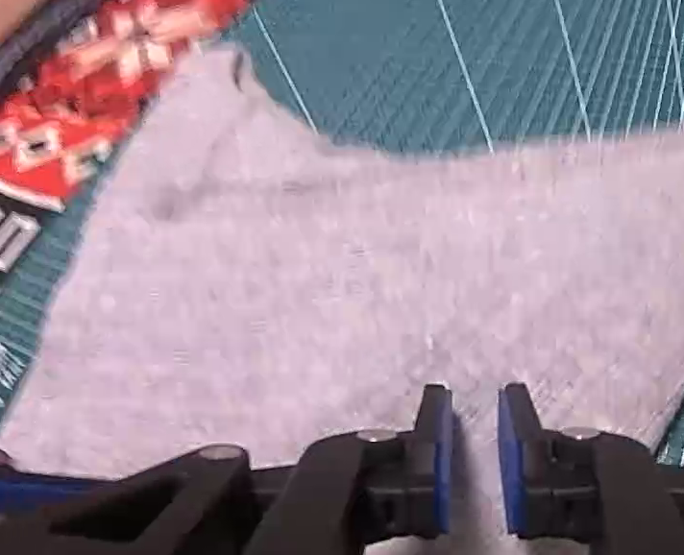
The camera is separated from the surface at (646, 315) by 18.2 cm.
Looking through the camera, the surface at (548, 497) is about 8.8 cm away.
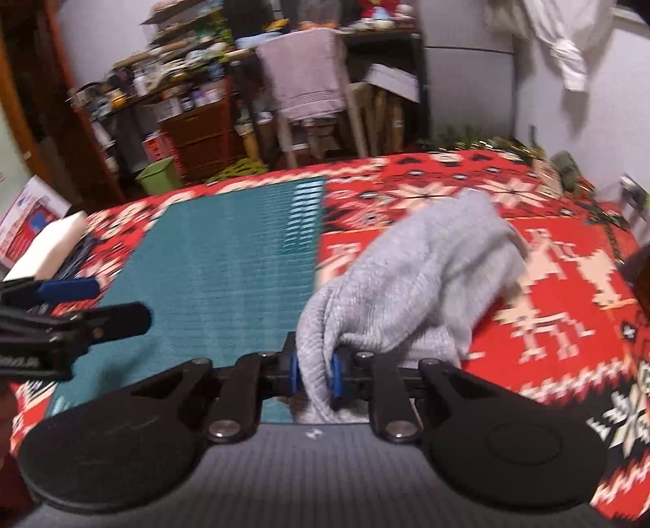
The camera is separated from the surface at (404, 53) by 128.2 cm.
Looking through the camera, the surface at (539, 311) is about 20.4 cm away.
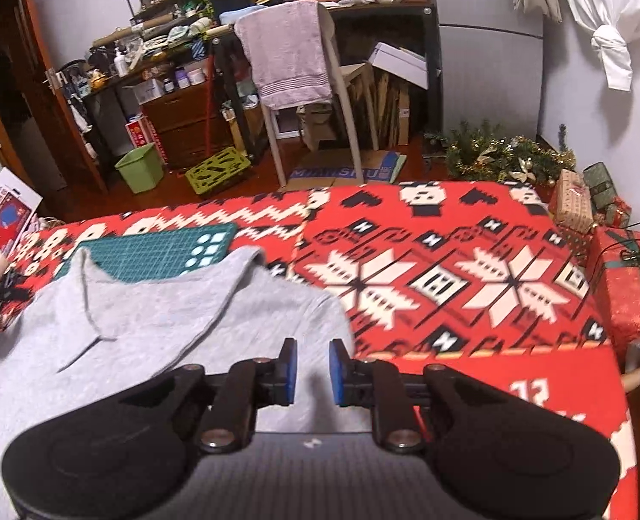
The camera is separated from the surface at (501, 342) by 19.1 cm.
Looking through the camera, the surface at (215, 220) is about 37.1 cm away.
